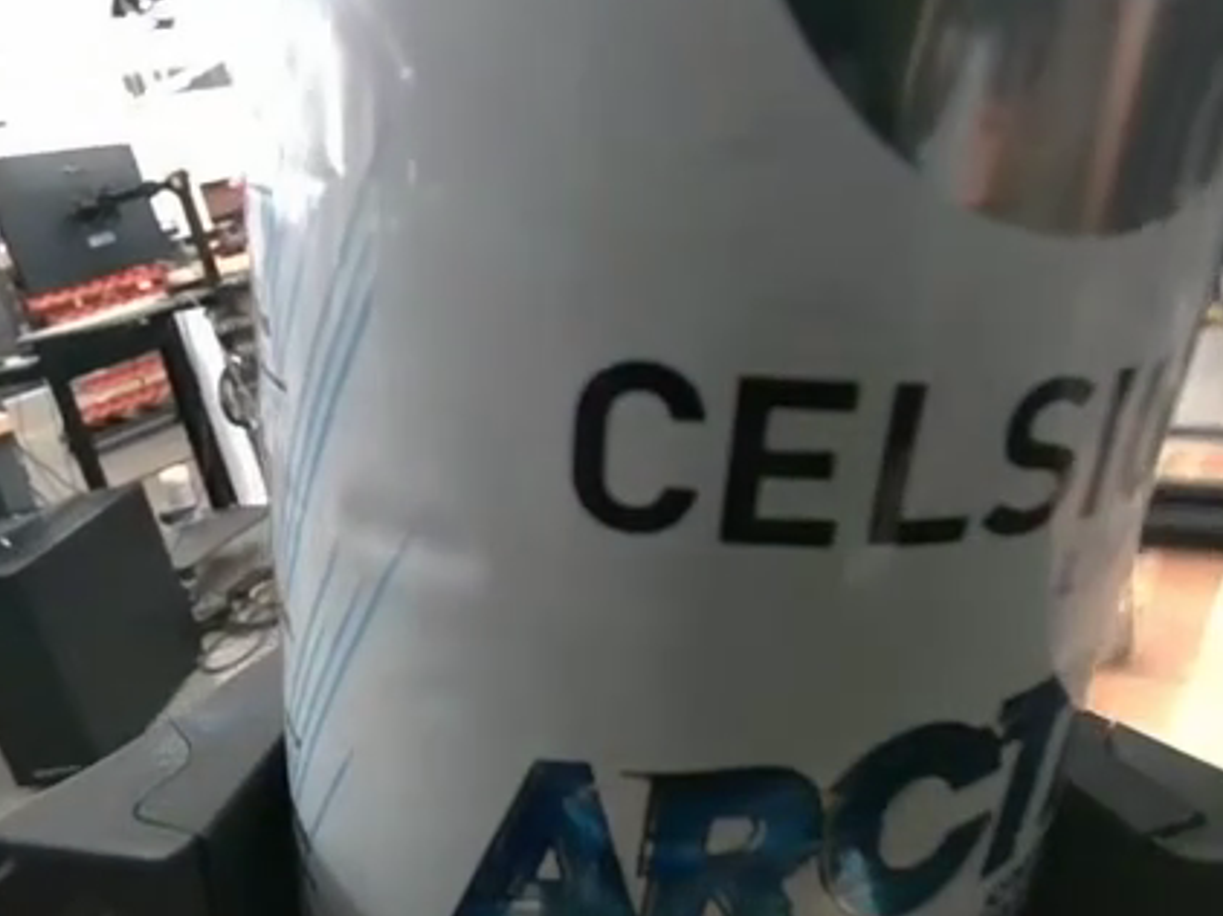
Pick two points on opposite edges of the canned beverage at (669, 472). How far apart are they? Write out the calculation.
Physical size ≈ 5.5 cm
Endpoints: (276, 472), (1149, 472)
Size in the image = 1149 − 276 = 873 px
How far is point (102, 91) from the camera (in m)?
4.701
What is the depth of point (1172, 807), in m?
0.061
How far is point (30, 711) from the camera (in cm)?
214.7
